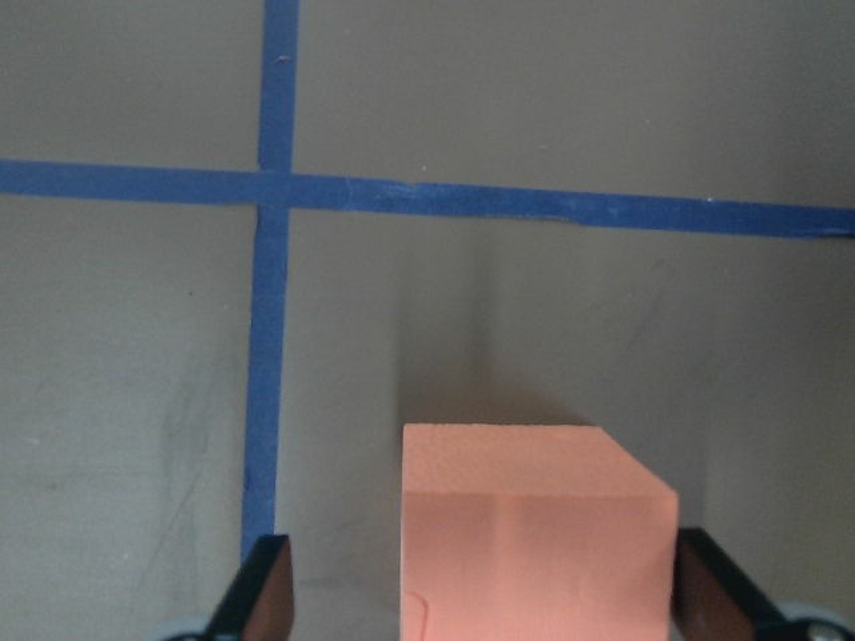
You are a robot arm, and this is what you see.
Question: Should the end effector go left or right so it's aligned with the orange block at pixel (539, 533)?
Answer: I'm going with right.

